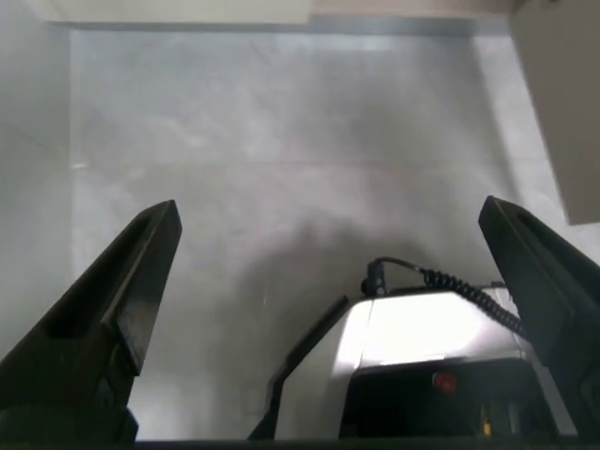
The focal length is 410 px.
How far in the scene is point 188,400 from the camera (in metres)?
0.718

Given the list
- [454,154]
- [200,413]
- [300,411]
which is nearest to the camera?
[300,411]

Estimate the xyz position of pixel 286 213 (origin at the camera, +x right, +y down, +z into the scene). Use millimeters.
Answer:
(-27, -23, 775)

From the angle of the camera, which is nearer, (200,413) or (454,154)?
(200,413)

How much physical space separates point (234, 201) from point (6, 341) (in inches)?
15.84

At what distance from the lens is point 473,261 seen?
806 mm

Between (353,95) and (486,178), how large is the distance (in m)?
0.319

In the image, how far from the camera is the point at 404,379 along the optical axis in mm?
519

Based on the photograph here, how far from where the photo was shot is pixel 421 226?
31.57 inches

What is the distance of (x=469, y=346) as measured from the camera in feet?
1.676

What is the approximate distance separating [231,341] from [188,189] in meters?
0.290

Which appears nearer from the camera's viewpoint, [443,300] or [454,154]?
[443,300]

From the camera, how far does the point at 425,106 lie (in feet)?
2.720

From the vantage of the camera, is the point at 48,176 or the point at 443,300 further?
the point at 48,176

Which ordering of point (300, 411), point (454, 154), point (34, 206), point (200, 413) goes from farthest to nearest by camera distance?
point (454, 154) → point (200, 413) → point (34, 206) → point (300, 411)

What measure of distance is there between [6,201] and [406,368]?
56.8 centimetres

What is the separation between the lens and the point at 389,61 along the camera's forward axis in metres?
0.830

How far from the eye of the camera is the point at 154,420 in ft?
2.323

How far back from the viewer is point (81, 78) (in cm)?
74.6

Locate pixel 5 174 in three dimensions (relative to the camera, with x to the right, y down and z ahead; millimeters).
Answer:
(-393, -68, 541)

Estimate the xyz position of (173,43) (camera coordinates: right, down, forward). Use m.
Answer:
(-0.243, -0.347, 0.781)

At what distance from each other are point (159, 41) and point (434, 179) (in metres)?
0.594

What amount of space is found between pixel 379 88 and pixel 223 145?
33.2 centimetres
